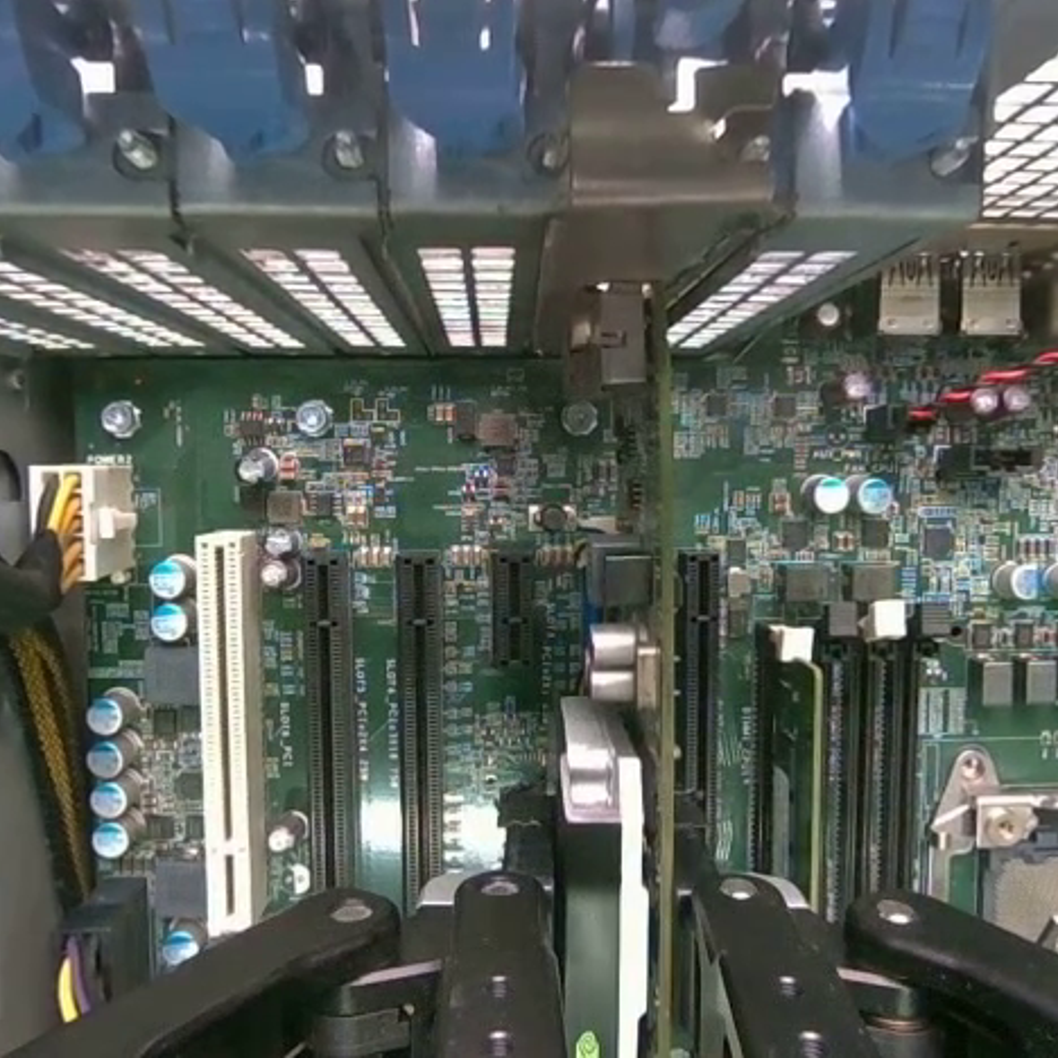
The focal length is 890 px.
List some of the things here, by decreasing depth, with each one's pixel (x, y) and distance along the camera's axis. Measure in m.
- silver capacitor: [1011, 582]; 0.202 m
- black expansion slot: [333, 808]; 0.201 m
- black expansion slot: [419, 575]; 0.199 m
- black expansion slot: [512, 568]; 0.198 m
- black expansion slot: [699, 573]; 0.198 m
- silver capacitor: [290, 828]; 0.196 m
- silver capacitor: [116, 710]; 0.192 m
- silver capacitor: [107, 758]; 0.192 m
- white expansion slot: [229, 622]; 0.186 m
- white power connector: [107, 489]; 0.181 m

